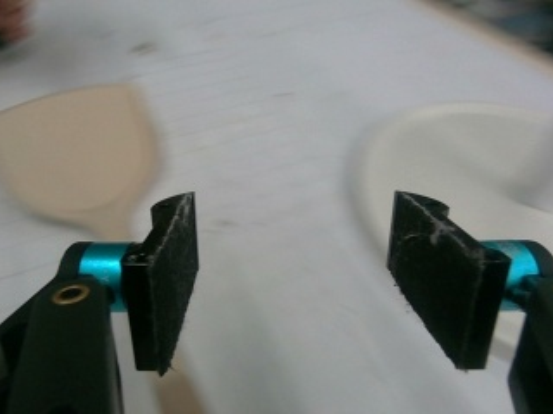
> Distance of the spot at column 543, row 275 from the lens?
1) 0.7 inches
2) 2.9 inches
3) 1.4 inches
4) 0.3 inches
2
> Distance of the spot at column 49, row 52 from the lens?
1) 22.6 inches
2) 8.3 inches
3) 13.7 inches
3
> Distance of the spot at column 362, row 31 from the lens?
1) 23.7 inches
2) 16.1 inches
2
